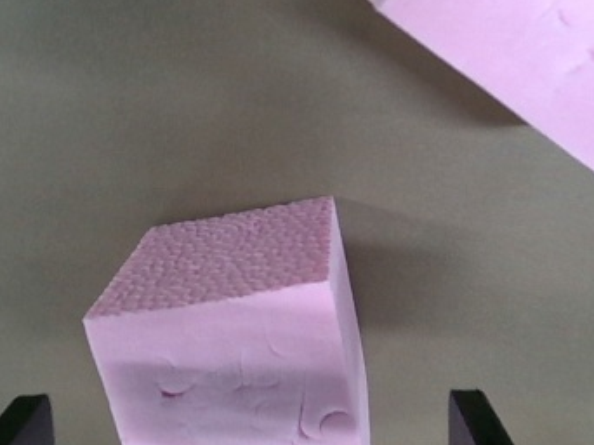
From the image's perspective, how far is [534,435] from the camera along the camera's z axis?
0.233 metres

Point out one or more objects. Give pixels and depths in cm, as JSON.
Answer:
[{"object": "pink block", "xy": [242, 374], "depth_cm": 16.3}]

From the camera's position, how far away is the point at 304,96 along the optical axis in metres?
0.197

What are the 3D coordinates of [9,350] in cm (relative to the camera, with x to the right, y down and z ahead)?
(-9.8, 4.3, 23.3)

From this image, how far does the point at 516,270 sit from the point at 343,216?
0.188 feet

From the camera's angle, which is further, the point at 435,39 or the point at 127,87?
the point at 127,87

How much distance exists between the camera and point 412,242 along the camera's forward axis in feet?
0.694

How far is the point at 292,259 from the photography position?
169 mm

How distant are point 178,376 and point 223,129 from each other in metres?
0.075

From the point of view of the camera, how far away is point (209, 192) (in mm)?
210

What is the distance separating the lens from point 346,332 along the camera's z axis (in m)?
0.177

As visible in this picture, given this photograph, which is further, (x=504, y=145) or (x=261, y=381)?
(x=504, y=145)

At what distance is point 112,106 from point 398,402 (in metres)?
0.134

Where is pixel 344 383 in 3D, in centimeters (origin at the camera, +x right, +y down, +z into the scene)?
(1.1, 3.7, 16.2)

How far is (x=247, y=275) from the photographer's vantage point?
166 mm

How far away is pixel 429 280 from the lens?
21.6 centimetres

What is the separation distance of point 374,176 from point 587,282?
0.076 m

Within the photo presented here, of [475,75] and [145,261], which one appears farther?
[145,261]
